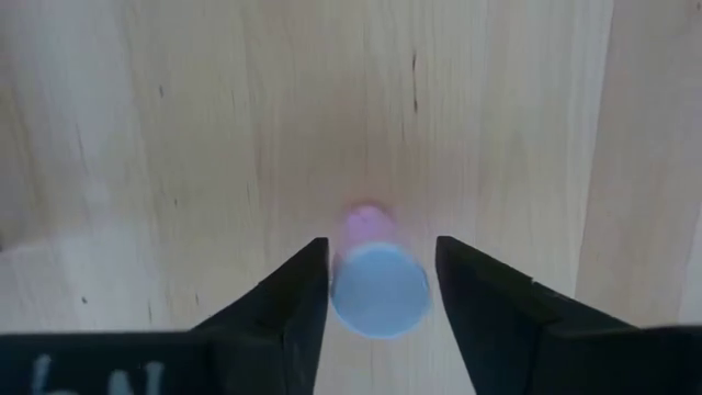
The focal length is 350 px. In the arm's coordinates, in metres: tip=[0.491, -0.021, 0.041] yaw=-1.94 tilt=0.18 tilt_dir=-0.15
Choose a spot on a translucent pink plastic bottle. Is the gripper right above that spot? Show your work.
Translucent pink plastic bottle: at (378, 283)
Going straight down, the gripper lands at: (384, 254)
Error right in the image ≈ -0.002 m
Error up in the image ≈ -0.003 m
Image right, in the arm's axes = (cos(yaw), sin(yaw)) = (cos(-1.94), sin(-1.94)) = (-0.361, -0.933)
Image up, in the arm's axes = (-sin(yaw), cos(yaw)) = (0.933, -0.361)
Move = error right × image right + error up × image up = -0.002 × (-0.361, -0.933) + (-0.003) × (0.933, -0.361) = (-0.002, 0.003) m
Goal = tip + move = (0.491, -0.021) + (-0.002, 0.003) = (0.489, -0.018) m
Distance to move = √((-0.002)² + 0.003²) = 0.004 m
Lined up (within 0.02 m)? 0.004 < 0.02, so yes
